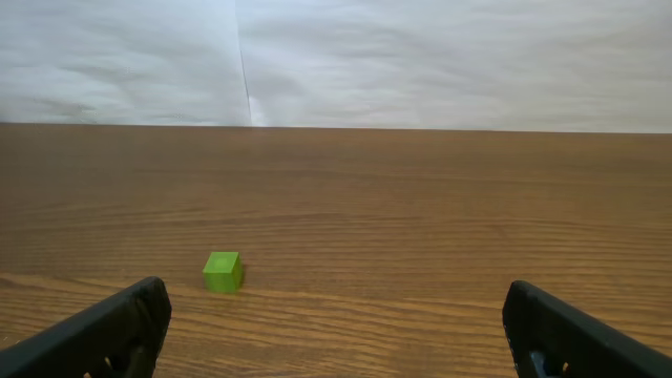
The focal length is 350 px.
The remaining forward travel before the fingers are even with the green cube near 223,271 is 16 cm.
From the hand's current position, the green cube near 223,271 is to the left.
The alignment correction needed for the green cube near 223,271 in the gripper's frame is 10 cm to the left and 13 cm down.
